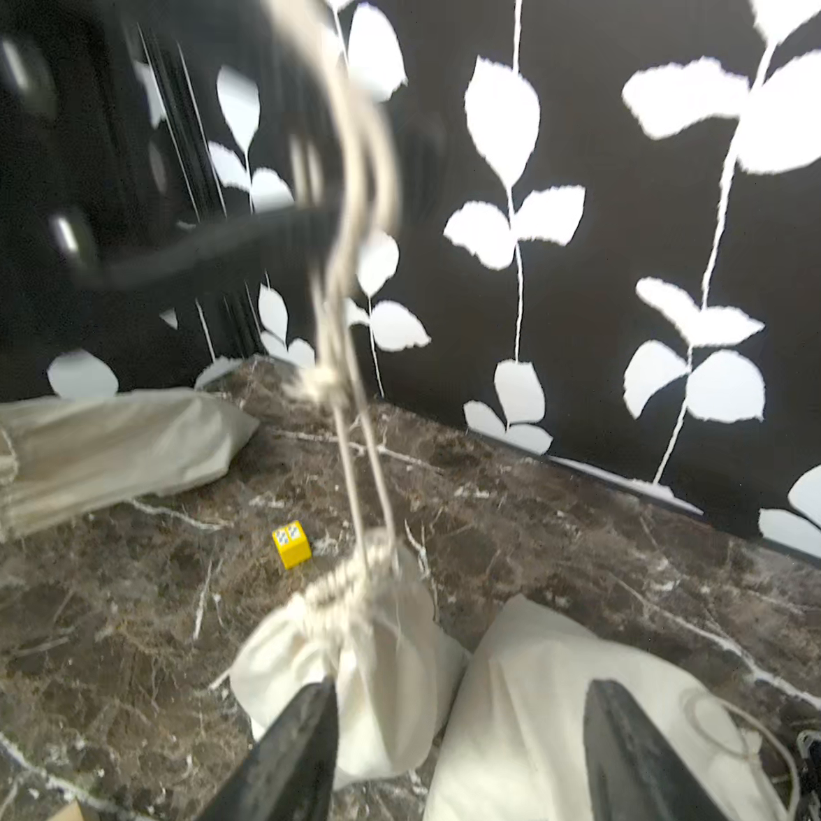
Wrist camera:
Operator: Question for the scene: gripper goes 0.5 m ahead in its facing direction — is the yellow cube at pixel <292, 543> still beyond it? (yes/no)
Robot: no
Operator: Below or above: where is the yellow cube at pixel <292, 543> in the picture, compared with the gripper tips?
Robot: above
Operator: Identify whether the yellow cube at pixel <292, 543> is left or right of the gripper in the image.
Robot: left
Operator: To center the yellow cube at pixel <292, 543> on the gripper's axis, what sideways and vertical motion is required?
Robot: left by 0.174 m, then down by 0.231 m
